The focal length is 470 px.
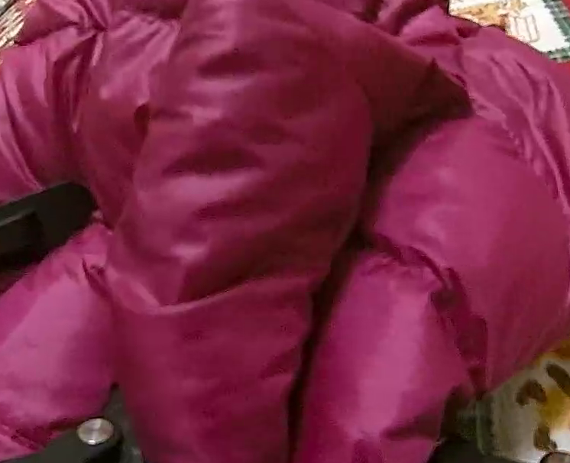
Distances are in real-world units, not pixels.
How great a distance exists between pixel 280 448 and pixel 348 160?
0.051 meters

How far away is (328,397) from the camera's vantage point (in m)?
0.076

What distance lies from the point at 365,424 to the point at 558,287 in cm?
5.2

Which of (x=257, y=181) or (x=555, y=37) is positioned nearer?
(x=257, y=181)

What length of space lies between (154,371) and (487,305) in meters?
0.059

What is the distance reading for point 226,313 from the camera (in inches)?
2.82

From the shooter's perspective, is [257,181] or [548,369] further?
[548,369]

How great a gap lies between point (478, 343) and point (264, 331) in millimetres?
40

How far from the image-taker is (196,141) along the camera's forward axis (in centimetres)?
7.0

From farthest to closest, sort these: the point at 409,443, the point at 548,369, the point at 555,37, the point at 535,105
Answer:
the point at 555,37, the point at 548,369, the point at 535,105, the point at 409,443

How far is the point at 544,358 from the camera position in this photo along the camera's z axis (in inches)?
4.90

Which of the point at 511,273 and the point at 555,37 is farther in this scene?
the point at 555,37

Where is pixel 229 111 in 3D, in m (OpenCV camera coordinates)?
(-0.008, -0.018, 0.069)

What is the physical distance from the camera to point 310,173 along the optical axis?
0.076 m

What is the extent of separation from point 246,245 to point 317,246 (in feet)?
0.046

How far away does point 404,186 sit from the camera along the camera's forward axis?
8.9 centimetres

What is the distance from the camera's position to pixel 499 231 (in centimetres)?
8.3

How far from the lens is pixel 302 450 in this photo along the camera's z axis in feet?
0.253

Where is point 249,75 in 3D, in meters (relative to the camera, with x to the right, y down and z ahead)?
(-0.005, -0.024, 0.070)

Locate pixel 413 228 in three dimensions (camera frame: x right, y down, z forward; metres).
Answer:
(0.023, 0.000, 0.084)

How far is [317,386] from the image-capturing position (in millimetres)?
79

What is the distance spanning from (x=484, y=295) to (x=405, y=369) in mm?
21

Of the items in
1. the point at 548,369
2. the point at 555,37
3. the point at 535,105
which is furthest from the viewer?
the point at 555,37
